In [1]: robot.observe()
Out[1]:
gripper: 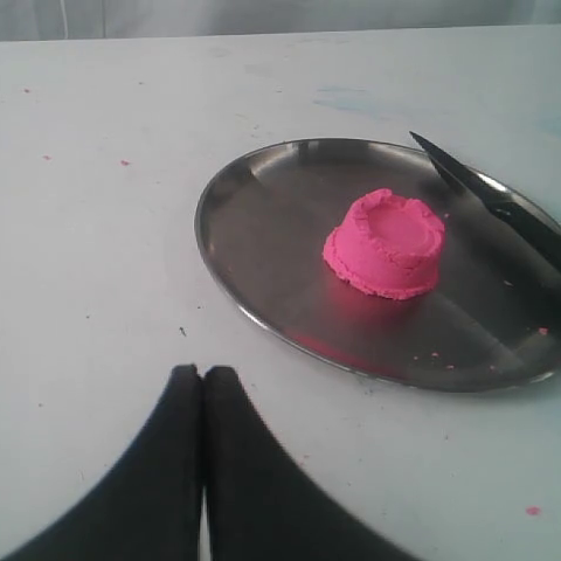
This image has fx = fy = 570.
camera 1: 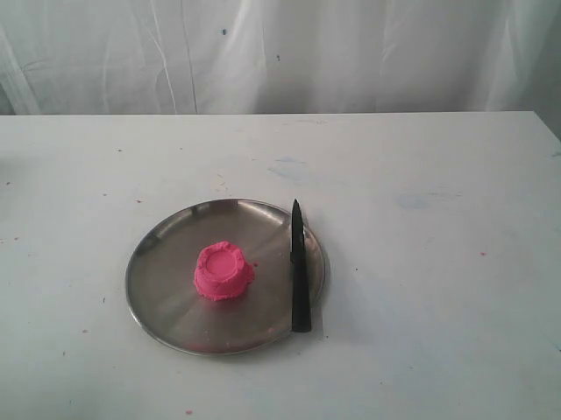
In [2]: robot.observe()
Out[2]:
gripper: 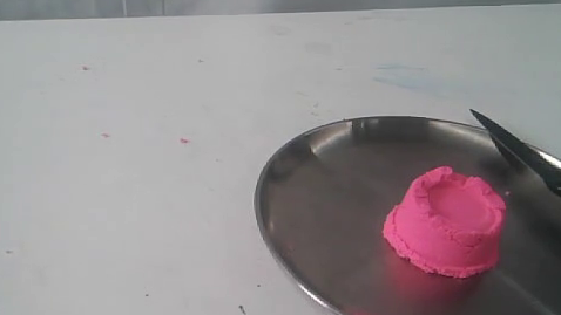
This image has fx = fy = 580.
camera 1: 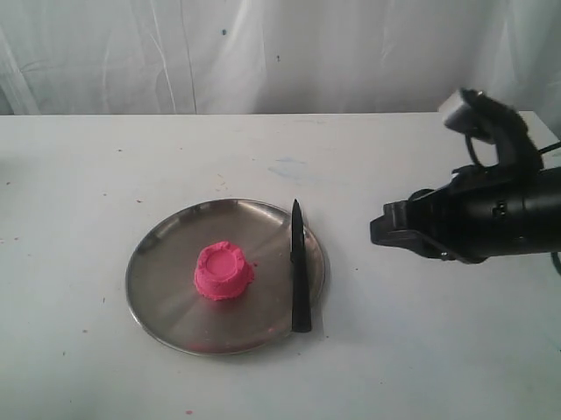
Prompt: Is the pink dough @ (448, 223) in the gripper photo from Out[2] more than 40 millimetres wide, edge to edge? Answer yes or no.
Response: yes

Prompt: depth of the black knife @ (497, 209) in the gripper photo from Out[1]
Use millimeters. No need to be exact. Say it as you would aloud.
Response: four hundred seventeen millimetres

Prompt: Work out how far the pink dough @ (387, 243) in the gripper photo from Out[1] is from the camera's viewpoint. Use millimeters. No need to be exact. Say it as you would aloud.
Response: three hundred fifty-one millimetres

